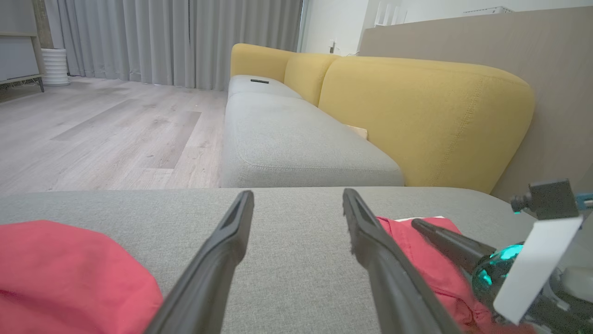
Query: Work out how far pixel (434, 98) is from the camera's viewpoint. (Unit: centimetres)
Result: From the lens, pixel (434, 98) is about 70.0 centimeters away.
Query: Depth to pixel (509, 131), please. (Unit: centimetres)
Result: Measured from the camera, pixel (509, 131) is 65.1 centimeters away.
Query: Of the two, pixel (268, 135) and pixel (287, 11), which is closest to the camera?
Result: In the depth comparison of pixel (268, 135) and pixel (287, 11), the closer one is pixel (268, 135).
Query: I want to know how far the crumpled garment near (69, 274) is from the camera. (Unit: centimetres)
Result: The distance between the lens and the crumpled garment near (69, 274) is 16.9 centimeters.
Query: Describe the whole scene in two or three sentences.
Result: A grey sofa with yellow backrests stretches through a room with a pale wood floor and grey curtains. Red fabric lies on the near part of the sofa at the left and right, and two dark gripper fingers reach in from the bottom. Another robotic device with glowing teal lights is at the right edge, touching or close to the red fabric there.
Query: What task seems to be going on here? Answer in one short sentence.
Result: A robot seems to be handling red cloth on a sofa.
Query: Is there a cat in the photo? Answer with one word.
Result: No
